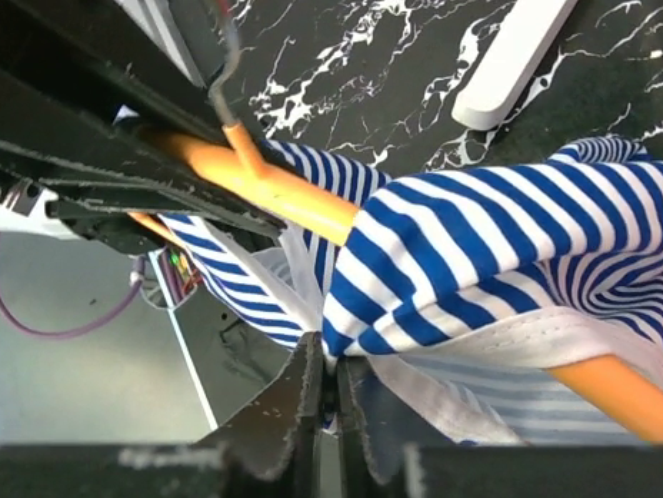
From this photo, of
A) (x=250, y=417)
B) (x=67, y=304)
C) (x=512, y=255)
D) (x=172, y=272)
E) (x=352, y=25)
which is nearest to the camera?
(x=250, y=417)

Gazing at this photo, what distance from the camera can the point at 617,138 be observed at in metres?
0.343

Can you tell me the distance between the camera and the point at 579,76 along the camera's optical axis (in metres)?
0.364

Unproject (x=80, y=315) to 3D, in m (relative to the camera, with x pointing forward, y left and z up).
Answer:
(0.593, 0.267, -0.071)

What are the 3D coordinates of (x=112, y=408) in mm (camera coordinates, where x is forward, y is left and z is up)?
(545, 216, -157)

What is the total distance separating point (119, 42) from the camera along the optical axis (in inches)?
6.00

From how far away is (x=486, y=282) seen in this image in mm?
125

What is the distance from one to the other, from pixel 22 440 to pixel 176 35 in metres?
0.476

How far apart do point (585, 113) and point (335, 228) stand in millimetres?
285

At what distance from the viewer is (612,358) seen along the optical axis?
0.395 ft

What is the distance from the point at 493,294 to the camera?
0.128m

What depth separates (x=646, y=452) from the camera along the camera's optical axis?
0.033 m

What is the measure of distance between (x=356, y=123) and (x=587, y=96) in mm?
170

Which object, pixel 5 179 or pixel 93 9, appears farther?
pixel 5 179

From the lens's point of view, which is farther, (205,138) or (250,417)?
(205,138)

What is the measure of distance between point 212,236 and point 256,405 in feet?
0.421

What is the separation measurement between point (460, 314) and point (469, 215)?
0.022 meters

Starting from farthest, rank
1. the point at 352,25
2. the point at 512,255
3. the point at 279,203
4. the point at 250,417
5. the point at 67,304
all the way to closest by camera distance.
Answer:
the point at 67,304 > the point at 352,25 > the point at 279,203 > the point at 512,255 > the point at 250,417

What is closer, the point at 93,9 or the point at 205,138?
the point at 93,9

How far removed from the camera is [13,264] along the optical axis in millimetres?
679

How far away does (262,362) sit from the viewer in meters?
0.455

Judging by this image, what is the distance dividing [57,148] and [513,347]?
0.410 ft

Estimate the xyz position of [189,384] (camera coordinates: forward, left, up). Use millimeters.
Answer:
(495, 127, -121)
